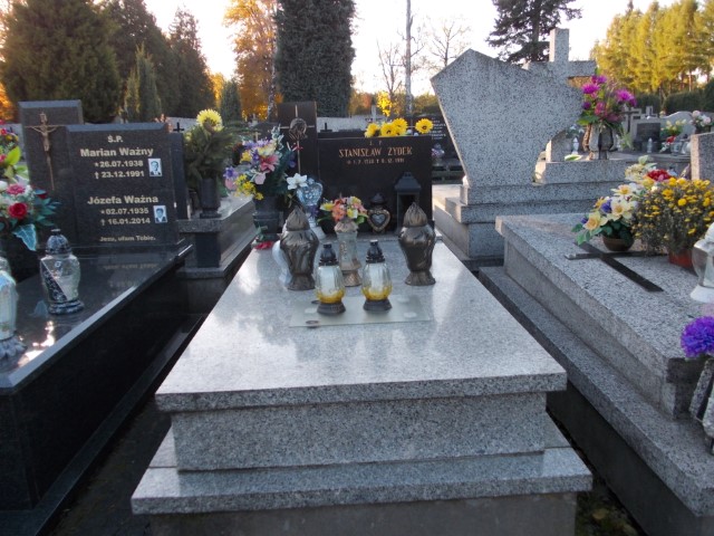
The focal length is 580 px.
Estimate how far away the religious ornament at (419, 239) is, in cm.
206.8
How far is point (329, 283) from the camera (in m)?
1.878
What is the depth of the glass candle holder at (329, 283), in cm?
192.8
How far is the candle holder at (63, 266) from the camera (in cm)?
200.1
